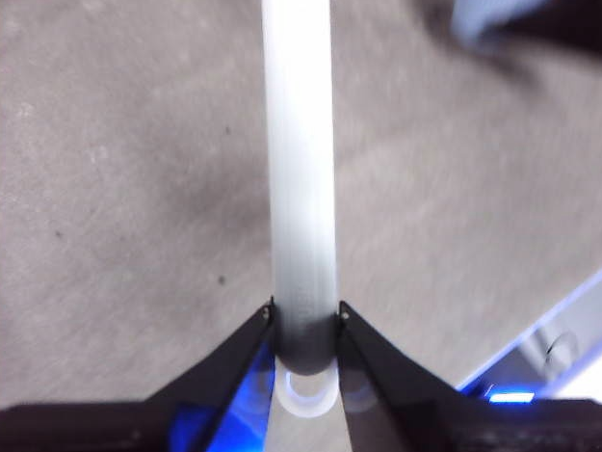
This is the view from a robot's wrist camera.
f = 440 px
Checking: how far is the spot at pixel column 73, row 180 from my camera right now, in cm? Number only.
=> 33.2
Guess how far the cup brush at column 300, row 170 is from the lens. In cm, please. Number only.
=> 11.2
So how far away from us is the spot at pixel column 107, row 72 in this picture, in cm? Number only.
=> 36.0
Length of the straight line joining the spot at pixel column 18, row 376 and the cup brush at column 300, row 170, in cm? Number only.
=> 28.1
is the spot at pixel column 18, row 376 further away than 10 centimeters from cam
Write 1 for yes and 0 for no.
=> 1
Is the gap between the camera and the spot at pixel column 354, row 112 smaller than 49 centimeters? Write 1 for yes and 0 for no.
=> 1
